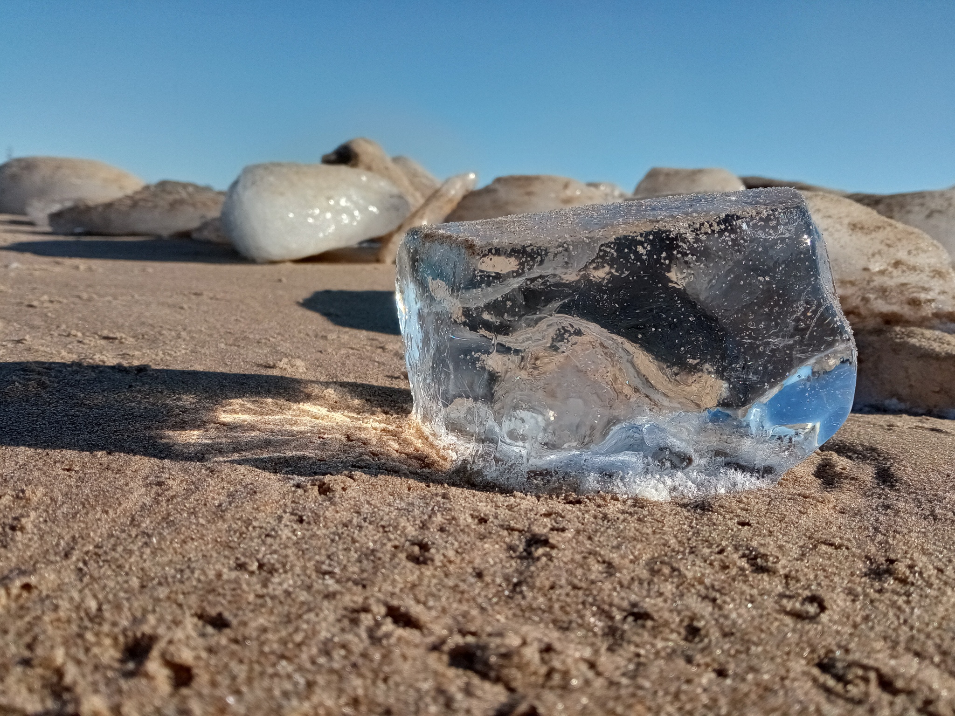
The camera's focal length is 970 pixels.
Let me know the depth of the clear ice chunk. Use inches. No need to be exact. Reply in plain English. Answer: Maybe 13 in.
